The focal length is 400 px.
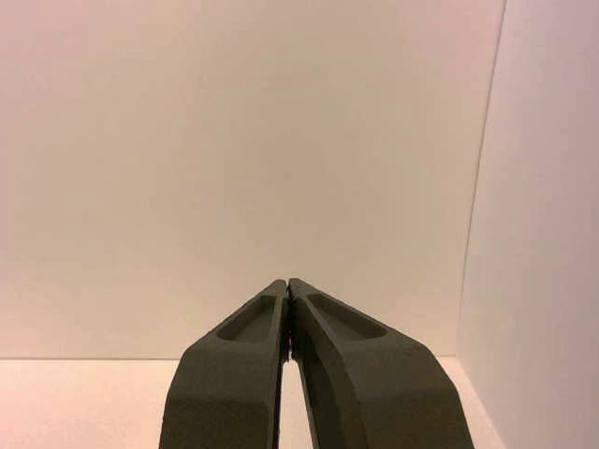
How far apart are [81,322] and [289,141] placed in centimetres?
41.1

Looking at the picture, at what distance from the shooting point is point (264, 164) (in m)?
0.505

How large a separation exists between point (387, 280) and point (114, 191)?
393 mm

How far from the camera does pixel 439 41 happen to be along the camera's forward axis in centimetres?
47.0

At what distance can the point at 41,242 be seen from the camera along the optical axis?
525 millimetres

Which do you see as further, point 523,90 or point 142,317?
point 142,317

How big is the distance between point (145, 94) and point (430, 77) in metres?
0.341

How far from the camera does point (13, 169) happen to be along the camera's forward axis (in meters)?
0.487

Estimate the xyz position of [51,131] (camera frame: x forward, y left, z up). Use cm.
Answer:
(47.4, 31.2, 11.8)

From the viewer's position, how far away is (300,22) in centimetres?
45.1

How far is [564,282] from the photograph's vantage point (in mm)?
409

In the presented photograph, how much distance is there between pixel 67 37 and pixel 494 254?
1.881 ft

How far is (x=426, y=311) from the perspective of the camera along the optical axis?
59.5 centimetres

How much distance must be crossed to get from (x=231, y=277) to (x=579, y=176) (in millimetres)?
411

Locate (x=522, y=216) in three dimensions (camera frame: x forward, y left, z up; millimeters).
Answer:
(458, -244, 9)

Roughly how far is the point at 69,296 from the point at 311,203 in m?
0.378

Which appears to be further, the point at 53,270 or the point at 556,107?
the point at 53,270

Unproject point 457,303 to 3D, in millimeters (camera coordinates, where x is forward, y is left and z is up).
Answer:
(594, -226, -114)

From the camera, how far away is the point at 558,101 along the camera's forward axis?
1.320ft

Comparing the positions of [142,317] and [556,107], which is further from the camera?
[142,317]

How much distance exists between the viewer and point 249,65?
1.519ft
